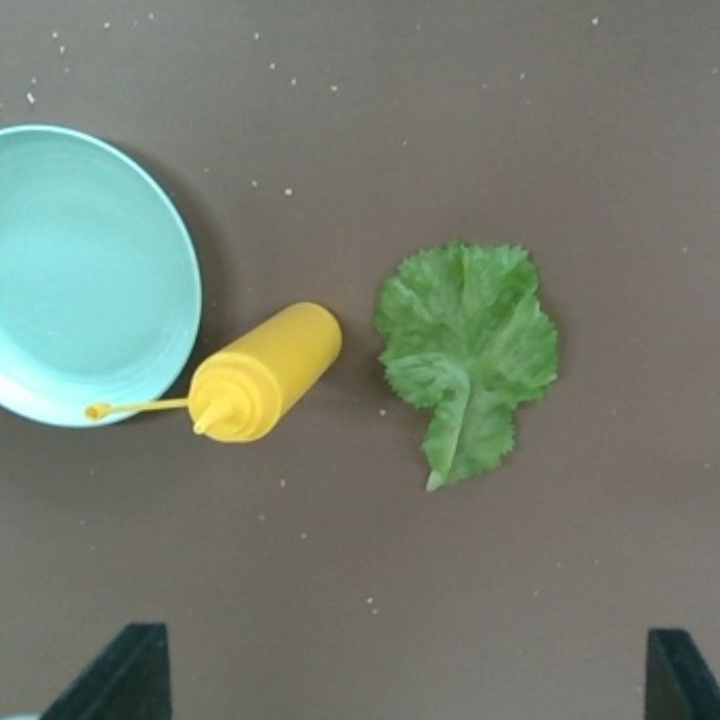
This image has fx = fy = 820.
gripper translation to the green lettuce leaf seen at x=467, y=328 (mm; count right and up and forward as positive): [13, 33, 364]
